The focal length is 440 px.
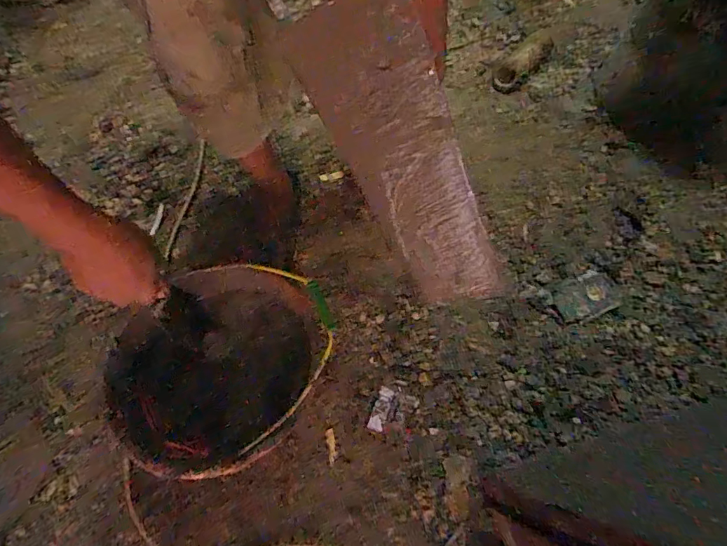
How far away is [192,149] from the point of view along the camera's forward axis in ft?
3.17

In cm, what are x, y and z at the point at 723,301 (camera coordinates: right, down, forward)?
(66.8, 5.3, 86.2)

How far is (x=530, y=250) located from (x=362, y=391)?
45.0 centimetres

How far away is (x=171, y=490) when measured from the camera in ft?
2.41

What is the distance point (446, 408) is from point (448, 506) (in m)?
0.15

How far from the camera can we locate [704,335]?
0.84 metres

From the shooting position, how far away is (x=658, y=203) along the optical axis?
3.158ft

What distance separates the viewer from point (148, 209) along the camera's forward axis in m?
0.92

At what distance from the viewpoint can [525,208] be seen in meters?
0.94

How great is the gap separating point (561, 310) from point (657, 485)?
31.6 cm

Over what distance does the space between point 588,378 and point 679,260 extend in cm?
32.2

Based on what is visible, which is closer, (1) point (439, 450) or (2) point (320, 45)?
(1) point (439, 450)

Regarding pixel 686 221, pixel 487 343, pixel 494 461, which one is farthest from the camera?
pixel 686 221

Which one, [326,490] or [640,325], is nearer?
[326,490]

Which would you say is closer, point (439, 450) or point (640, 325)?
point (439, 450)

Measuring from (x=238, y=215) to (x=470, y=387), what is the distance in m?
0.59

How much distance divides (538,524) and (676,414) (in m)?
0.32

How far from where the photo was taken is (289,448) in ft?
2.57

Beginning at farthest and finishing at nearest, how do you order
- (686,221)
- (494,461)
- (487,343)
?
(686,221) → (487,343) → (494,461)

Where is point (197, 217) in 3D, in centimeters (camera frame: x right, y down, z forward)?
(-36.1, -12.1, 92.8)

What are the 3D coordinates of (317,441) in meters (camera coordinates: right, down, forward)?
(-0.084, 0.300, 0.779)

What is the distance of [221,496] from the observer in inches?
29.48

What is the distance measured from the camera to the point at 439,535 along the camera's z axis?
707 mm
